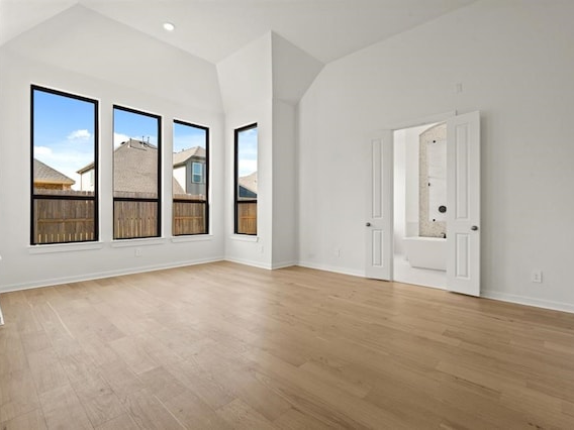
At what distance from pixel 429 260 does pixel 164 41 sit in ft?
18.6

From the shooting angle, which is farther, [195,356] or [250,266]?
[250,266]

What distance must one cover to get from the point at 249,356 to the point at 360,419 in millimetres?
877

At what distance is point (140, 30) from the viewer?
4207 millimetres

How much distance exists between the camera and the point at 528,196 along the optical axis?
3322 mm

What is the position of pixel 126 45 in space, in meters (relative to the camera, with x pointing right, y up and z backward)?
(-2.34, 2.47, -4.28)

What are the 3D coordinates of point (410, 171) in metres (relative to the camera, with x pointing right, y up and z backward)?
(2.88, 1.03, -7.01)

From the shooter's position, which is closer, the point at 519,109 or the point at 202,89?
the point at 519,109

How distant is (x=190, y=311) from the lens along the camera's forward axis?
3.01 m

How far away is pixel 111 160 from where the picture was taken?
458 centimetres

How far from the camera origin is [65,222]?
13.9 ft

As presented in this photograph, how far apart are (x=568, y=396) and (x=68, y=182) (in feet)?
18.5

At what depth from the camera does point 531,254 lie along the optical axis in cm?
331

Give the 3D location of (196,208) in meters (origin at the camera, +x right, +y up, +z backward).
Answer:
(-1.80, 0.13, -5.85)

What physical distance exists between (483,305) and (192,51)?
5.38 m

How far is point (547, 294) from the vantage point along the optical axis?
3.22m

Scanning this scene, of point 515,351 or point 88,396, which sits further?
point 515,351

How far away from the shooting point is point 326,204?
5.14 metres

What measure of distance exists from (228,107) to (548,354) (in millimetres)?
5801

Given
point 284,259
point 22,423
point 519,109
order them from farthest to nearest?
point 284,259
point 519,109
point 22,423

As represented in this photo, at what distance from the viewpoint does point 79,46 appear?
3.98 meters

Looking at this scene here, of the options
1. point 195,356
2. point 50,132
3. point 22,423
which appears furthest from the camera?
point 50,132

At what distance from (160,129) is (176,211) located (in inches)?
58.7
